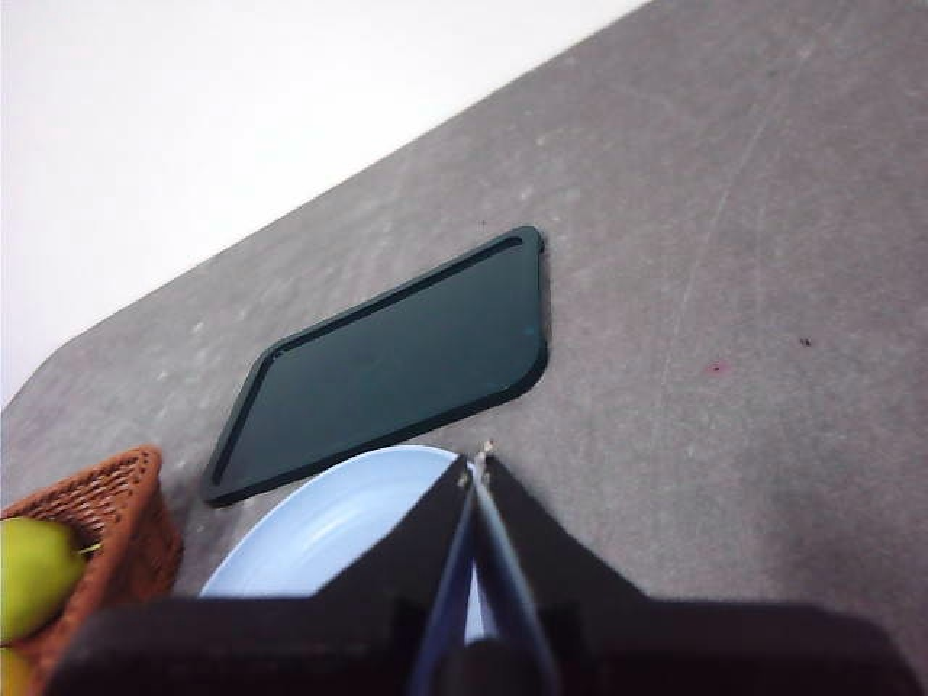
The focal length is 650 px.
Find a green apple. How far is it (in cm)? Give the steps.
Location: (44, 564)
Endpoints: (42, 521), (42, 625)
Size in pixels = 625 - 521 = 104 px
Actual size: about 6.5 cm
Depth = focal length * actual size / size in pixels = 650 * 6.5 / 104 = 40.6 cm
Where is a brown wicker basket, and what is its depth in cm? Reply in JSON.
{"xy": [137, 515], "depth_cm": 37.3}
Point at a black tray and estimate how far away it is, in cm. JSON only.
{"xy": [445, 347], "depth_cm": 41.4}
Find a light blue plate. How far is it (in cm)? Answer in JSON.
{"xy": [337, 515], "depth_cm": 35.2}
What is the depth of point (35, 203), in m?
0.88
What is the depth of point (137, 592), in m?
0.37
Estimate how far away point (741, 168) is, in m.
0.39
